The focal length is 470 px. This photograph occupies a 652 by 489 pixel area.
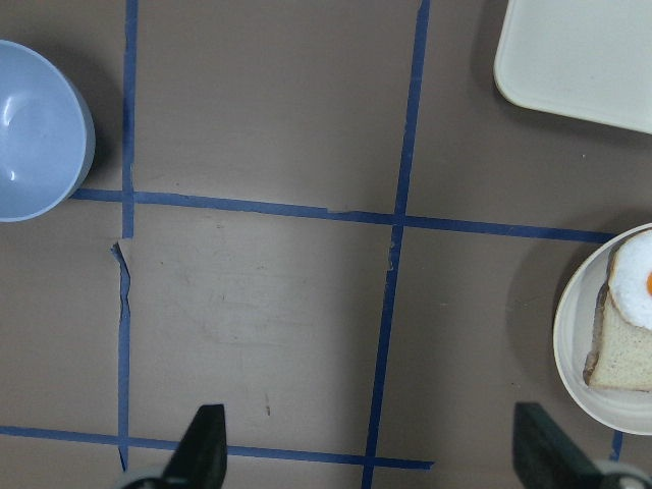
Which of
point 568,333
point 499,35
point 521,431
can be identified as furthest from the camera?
point 568,333

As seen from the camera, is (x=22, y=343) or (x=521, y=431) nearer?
(x=521, y=431)

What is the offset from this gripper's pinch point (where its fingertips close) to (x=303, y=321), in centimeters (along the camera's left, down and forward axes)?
(3.6, 1.2, 27.5)

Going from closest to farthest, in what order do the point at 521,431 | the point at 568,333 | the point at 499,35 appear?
the point at 521,431 → the point at 499,35 → the point at 568,333

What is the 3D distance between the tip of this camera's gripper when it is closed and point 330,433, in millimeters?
320

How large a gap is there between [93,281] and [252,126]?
0.658 feet

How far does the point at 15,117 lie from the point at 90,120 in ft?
0.255

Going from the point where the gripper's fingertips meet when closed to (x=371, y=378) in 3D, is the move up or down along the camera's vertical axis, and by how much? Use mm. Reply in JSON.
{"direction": "down", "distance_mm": 67}

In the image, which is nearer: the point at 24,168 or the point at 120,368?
the point at 24,168

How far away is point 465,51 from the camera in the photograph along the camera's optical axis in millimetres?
396

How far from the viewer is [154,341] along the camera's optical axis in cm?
43.8

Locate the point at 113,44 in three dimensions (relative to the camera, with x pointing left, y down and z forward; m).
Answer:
(0.179, -0.168, 0.393)

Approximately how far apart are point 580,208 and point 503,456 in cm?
24.9

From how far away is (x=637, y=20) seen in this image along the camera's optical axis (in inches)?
15.45

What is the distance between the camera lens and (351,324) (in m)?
0.437

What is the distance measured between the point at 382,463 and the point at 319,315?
16.2 cm

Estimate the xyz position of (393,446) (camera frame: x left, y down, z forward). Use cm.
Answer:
(-6.3, 19.4, 45.8)

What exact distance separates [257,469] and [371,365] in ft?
0.503

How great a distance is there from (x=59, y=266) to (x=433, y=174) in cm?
34.3

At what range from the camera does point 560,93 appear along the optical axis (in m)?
0.401

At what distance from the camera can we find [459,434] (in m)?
0.457

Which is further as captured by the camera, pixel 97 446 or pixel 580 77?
pixel 97 446

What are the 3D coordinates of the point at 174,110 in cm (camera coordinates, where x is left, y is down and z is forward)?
(13.1, -11.6, 40.2)

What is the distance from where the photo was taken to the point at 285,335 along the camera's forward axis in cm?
43.8

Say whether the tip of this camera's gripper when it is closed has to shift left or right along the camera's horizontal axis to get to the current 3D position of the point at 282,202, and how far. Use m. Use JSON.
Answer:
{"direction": "left", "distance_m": 0.053}

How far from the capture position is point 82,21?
39.0 cm

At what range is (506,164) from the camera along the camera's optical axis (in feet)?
1.355
